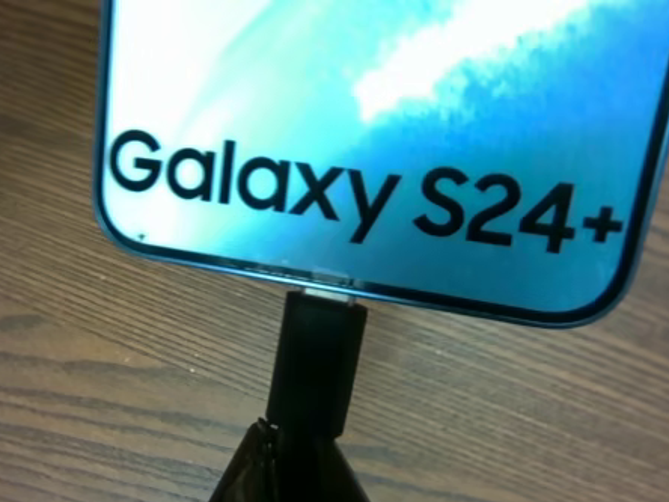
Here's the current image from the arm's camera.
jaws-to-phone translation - 0.012 m to the right, then 0.058 m up, then 0.005 m back
